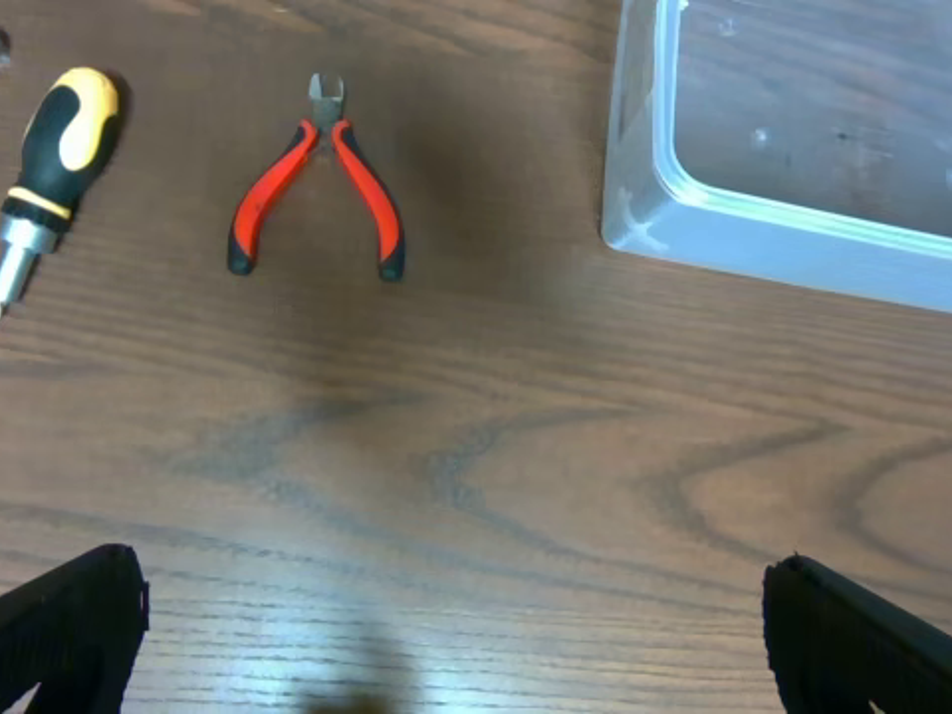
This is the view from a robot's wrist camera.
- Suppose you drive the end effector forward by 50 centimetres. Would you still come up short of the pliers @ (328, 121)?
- Nope.
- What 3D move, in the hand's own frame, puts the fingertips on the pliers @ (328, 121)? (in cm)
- Measured from the fingertips in the tool frame, the pliers @ (328, 121) lies 6.5 centimetres to the left, 3.7 centimetres up and 26.7 centimetres forward.
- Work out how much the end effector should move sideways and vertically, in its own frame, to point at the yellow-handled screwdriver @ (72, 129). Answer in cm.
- It's 16.7 centimetres to the left and 3.9 centimetres up in the gripper's frame.
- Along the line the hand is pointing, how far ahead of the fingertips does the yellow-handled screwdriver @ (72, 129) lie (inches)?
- It's 8.7 inches.
